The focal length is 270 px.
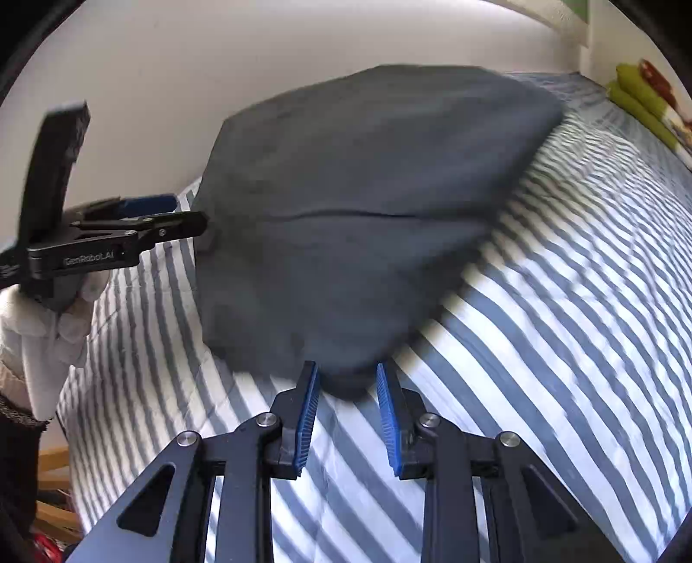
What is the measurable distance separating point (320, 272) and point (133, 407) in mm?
178

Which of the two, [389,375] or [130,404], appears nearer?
[389,375]

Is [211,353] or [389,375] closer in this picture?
[389,375]

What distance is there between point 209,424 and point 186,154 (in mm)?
383

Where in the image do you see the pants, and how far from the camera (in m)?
(368, 208), 0.142 m

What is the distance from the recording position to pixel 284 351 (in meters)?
0.134

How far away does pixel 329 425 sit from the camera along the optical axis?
0.121 meters

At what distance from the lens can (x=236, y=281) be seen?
0.519 ft

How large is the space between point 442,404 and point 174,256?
0.247 meters

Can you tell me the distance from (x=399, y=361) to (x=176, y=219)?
161 mm

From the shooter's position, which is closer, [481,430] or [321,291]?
[481,430]

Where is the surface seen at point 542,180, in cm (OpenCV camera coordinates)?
(16.9, -10.1, 16.8)

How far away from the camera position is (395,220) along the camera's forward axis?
5.36 inches

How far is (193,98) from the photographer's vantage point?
0.265 m

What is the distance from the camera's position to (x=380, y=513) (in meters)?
0.095

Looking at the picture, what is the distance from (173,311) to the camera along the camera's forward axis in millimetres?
178

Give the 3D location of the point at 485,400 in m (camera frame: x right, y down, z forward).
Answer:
(0.065, 0.048, 0.107)

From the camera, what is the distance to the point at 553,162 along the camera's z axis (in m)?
0.178
